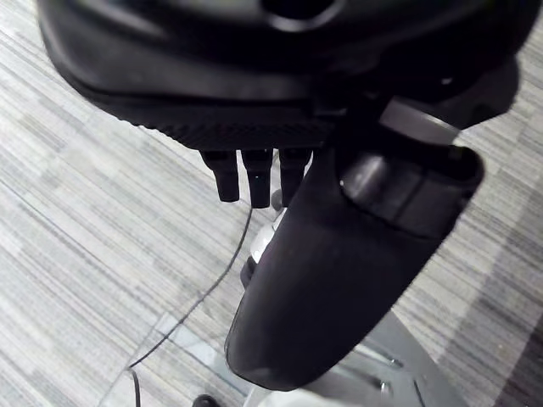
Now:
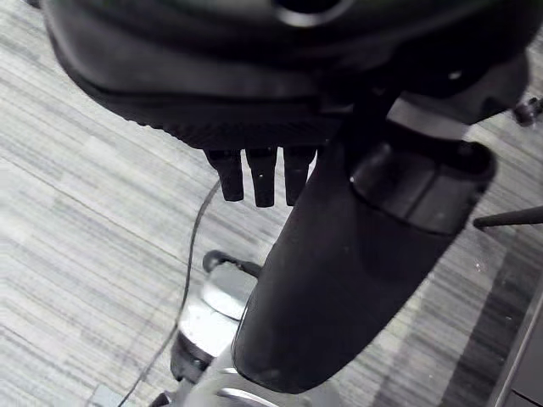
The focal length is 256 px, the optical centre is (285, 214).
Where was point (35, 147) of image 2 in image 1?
hidden
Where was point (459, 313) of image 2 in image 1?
[533, 282]
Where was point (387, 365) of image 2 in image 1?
[452, 329]
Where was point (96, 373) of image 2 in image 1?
[163, 301]
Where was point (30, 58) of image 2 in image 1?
hidden
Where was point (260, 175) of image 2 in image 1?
on the gripper
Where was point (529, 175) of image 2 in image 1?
out of view
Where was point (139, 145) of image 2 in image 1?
hidden
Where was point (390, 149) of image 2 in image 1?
on the gripper
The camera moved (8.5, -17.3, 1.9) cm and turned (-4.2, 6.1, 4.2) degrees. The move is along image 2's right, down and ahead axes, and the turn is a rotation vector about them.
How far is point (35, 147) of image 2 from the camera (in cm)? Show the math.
Same point in image 1: hidden, so can't triangulate
Estimated depth ≈ 60.6 cm
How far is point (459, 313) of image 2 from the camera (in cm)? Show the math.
Same point in image 1: (533, 282)
Lens distortion: small
Corrected for the turn = (533, 282) rotated by (4.2, -6.1, -4.2) degrees = (485, 242)
Disparity in y = 242 − 313 = -71 px
Pixels from centre = 242 − 214 = 28 px
Depth = (focal length × move down − pixels from centre × move ahead) ÷ disparity = (256 × (-17.3) − 28 × 1.9) ÷ (-71) = (-4428.8 − 53.2) ÷ (-71) = -4482 ÷ (-71) = 63.1 cm
